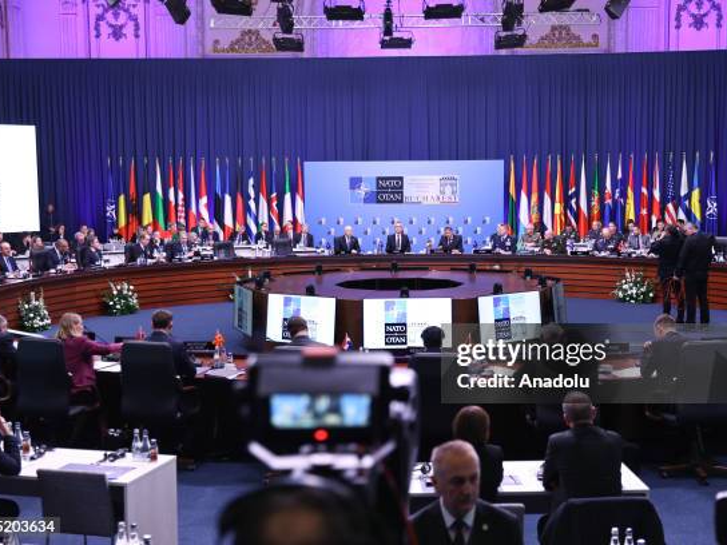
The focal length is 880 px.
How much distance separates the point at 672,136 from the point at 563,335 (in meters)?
14.3

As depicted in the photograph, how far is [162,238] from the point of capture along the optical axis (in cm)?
1747

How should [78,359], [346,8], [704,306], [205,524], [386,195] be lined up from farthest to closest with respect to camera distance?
[386,195]
[346,8]
[704,306]
[78,359]
[205,524]

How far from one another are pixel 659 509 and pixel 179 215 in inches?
594

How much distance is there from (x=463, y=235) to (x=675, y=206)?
4.56m

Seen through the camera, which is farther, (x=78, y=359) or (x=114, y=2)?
(x=114, y=2)

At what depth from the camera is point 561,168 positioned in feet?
64.5

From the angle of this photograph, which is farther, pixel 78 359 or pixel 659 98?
pixel 659 98

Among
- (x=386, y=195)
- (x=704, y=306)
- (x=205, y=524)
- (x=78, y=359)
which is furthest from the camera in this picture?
(x=386, y=195)

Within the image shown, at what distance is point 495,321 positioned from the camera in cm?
968

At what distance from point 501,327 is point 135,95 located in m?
13.4

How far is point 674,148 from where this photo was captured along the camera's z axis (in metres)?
19.5

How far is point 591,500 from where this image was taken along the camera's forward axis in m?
3.57

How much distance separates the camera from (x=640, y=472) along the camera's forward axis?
6748 mm

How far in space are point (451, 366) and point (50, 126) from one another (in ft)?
52.9

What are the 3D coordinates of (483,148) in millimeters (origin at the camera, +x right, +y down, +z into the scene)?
(2793, -2886, 20456)

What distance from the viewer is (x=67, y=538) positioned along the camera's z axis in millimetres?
5512

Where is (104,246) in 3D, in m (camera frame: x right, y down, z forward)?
(-5.46, -0.55, 18.54)

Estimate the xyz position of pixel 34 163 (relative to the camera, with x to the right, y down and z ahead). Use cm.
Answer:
(-692, -229, 1845)

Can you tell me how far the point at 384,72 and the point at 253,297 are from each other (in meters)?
11.2

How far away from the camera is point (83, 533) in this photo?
4389mm

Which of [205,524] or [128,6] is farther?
[128,6]

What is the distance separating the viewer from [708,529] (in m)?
5.58
